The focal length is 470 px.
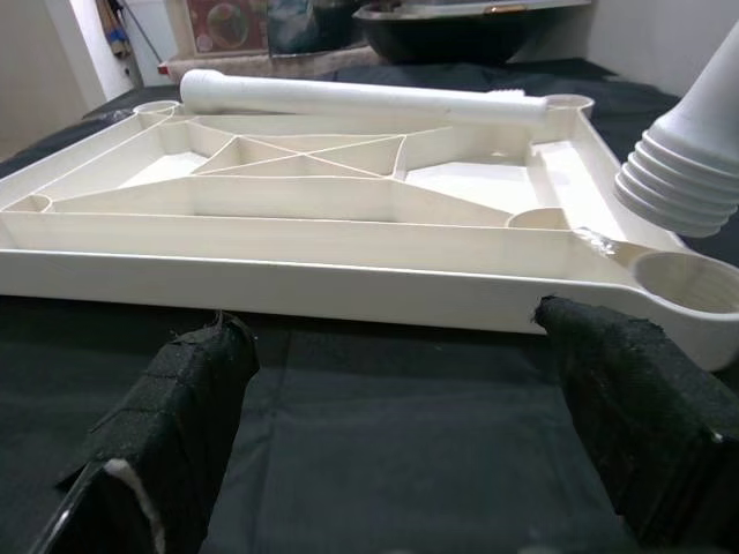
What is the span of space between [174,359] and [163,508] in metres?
0.022

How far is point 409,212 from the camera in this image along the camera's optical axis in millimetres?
268

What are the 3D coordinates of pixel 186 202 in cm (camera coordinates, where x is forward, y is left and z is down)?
(28.9, 11.4, -4.6)

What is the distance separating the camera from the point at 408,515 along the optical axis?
0.148 m

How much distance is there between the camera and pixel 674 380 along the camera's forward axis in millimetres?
67

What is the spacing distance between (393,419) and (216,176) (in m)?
0.188

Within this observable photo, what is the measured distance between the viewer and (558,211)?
0.244 metres

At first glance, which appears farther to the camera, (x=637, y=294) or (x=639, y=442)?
(x=637, y=294)

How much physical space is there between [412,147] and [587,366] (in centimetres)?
28.9

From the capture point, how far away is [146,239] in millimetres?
240

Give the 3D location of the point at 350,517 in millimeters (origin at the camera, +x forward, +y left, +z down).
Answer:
(147, 7, 75)

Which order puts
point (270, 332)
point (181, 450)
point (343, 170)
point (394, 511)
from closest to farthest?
point (181, 450) < point (394, 511) < point (270, 332) < point (343, 170)

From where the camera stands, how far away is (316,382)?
192 mm

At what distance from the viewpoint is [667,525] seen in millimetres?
64

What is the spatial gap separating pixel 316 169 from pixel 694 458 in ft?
0.891

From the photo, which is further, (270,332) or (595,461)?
(270,332)

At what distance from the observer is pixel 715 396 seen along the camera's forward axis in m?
0.063

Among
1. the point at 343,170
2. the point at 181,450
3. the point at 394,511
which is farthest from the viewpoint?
the point at 343,170

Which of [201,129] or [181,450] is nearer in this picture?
[181,450]

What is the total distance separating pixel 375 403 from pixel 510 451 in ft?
0.172

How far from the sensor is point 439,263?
222 millimetres

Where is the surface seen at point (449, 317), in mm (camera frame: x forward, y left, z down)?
(202, -33, 17)

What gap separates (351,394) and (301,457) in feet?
0.107
